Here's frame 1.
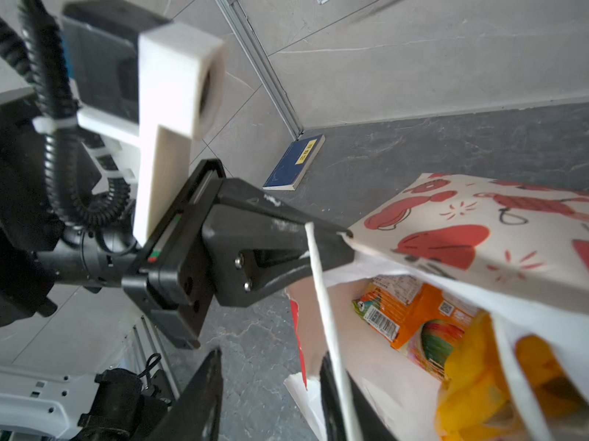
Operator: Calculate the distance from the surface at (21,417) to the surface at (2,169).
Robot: Approx. 35.8 cm.
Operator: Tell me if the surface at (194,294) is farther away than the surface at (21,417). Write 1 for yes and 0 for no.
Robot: 0
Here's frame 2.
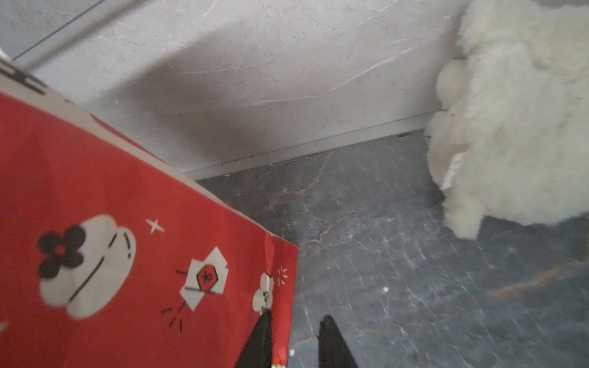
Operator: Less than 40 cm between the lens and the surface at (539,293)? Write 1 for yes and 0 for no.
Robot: 1
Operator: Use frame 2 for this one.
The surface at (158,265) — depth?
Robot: Approx. 13.9 cm.
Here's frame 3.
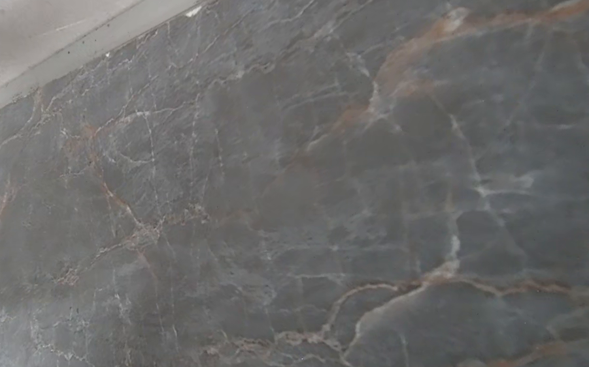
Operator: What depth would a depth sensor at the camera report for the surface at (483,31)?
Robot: Approx. 14.5 cm.
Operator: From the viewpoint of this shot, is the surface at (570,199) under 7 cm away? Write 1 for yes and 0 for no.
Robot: 0
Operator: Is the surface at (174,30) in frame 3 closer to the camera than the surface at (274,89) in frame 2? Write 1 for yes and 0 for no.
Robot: 1
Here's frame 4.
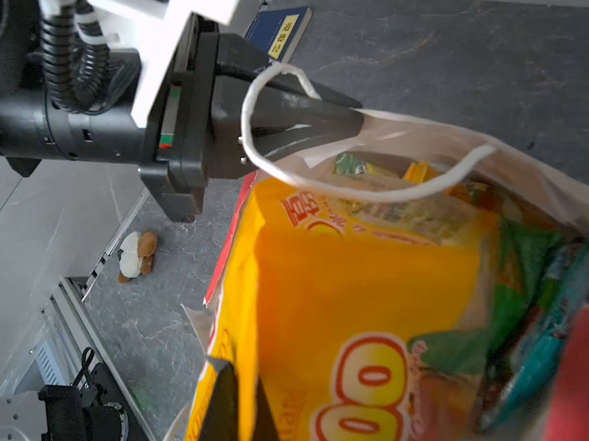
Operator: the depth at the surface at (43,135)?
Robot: Approx. 15.9 cm.
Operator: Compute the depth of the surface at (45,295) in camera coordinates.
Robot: Approx. 66.4 cm.
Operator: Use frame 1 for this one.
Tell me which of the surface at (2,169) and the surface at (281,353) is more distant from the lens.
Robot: The surface at (281,353).
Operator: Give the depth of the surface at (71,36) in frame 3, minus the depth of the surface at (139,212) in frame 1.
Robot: 17.9 cm.
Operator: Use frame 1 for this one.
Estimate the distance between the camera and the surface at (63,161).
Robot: Approx. 9.2 cm.
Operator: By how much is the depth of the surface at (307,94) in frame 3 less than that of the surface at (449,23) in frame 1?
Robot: 27.8 cm.
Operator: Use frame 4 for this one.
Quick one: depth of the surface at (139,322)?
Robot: Approx. 56.4 cm.
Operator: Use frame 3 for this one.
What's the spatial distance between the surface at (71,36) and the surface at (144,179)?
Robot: Approx. 15.0 cm.
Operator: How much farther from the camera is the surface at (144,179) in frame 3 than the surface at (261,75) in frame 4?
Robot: 4.0 cm.
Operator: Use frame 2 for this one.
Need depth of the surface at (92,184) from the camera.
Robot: Approx. 11.5 cm.
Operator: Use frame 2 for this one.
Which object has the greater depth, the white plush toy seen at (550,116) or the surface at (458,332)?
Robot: The surface at (458,332).
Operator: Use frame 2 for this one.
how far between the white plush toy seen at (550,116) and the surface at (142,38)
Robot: Approx. 34.1 cm.
